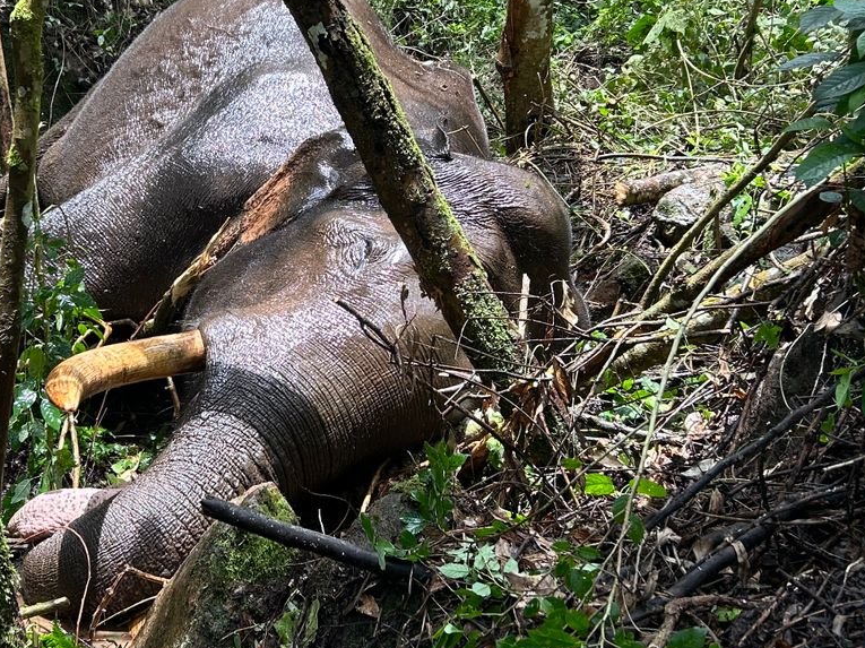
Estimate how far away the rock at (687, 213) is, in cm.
548.0
